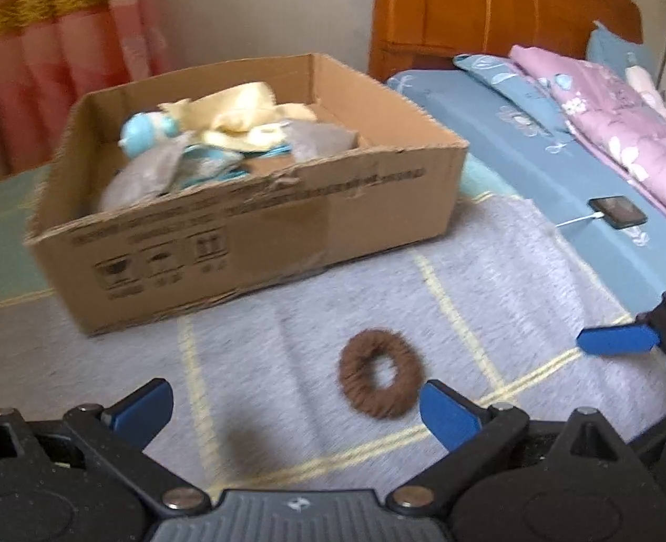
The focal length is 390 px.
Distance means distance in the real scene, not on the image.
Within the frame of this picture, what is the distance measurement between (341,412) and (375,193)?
11.9 centimetres

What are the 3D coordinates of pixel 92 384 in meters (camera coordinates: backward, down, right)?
(-0.173, 0.060, -0.127)

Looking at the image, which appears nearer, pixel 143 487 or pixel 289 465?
pixel 143 487

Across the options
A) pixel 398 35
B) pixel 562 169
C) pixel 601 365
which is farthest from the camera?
pixel 398 35

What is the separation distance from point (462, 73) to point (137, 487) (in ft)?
4.028

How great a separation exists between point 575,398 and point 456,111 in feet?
2.510

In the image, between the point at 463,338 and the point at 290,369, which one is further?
the point at 463,338

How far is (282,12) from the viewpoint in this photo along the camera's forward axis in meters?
0.919

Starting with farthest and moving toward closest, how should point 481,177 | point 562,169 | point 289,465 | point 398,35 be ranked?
point 398,35, point 562,169, point 481,177, point 289,465

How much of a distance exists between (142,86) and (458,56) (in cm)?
100.9

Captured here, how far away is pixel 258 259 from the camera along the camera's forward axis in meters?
0.212

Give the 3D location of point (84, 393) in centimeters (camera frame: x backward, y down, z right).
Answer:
(-16.9, 6.4, -13.0)

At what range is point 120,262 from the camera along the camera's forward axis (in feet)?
0.562

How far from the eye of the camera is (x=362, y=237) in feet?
0.777

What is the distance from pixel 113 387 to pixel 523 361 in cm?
23.0

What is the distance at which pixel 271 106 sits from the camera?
347 mm

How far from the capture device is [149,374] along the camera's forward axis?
0.600ft

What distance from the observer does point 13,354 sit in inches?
6.94

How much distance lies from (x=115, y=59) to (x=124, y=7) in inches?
3.82

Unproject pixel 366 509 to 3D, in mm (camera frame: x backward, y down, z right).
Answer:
(-56, 39, 6)

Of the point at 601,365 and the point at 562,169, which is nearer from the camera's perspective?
the point at 601,365

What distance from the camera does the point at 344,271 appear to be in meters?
0.248

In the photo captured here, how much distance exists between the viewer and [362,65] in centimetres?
113.5
